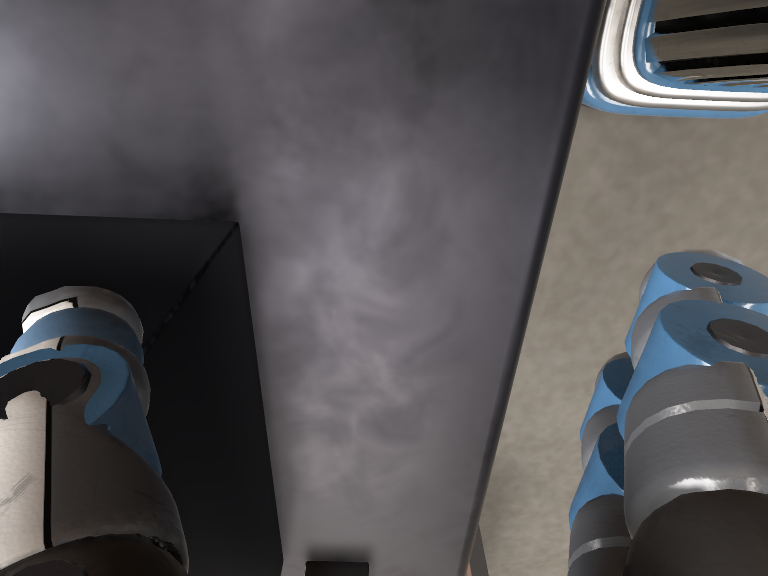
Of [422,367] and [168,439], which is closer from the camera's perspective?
[168,439]

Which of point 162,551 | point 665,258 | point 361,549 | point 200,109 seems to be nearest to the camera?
point 162,551

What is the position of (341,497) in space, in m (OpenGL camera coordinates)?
(-0.036, -0.175, -0.375)

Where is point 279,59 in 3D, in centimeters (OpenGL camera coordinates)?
(-4.9, 10.7, -21.0)

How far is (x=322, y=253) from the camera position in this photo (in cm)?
26.1

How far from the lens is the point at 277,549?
1.273ft

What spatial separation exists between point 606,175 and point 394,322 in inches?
40.11

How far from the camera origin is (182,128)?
225 millimetres

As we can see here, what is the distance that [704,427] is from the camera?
0.178ft

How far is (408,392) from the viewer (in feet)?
1.04

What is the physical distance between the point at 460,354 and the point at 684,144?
1.08m

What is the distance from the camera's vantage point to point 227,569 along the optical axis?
248 millimetres

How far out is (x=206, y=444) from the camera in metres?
0.21

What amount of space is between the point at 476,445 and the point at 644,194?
103.5 centimetres

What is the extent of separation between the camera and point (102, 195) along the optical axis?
0.24 meters

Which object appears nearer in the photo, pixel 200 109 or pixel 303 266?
pixel 200 109

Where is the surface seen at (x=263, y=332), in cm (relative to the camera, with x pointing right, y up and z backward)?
(-7.8, -2.9, -28.9)

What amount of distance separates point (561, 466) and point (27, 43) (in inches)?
71.60

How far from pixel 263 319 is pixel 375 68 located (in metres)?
0.16

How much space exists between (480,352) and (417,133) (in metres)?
0.15

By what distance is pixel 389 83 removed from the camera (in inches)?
8.47

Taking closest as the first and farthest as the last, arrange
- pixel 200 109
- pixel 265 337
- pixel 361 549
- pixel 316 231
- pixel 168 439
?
1. pixel 168 439
2. pixel 200 109
3. pixel 316 231
4. pixel 265 337
5. pixel 361 549

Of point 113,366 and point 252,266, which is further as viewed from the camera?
point 252,266
